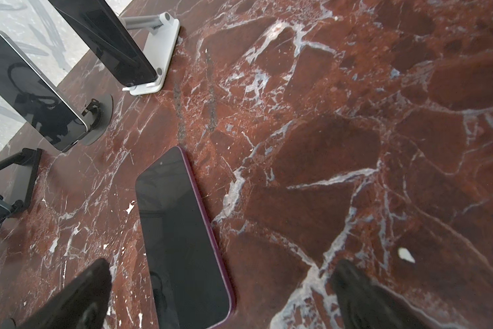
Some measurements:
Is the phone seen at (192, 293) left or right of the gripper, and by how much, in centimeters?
1.9 cm to the left, approximately.
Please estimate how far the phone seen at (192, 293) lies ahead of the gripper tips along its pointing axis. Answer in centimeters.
Around 4.5 cm forward.
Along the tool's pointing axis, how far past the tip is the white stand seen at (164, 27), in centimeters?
Approximately 29.7 cm.
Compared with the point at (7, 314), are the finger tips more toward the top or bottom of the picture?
The finger tips are nearer the top of the picture than the point at (7, 314).
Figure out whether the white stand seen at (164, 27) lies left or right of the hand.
Confirmed: left.
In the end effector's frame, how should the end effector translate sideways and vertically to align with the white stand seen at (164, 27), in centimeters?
You'd move 7.4 cm to the left and 8.0 cm up.
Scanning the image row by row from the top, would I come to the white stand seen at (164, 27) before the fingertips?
Yes.
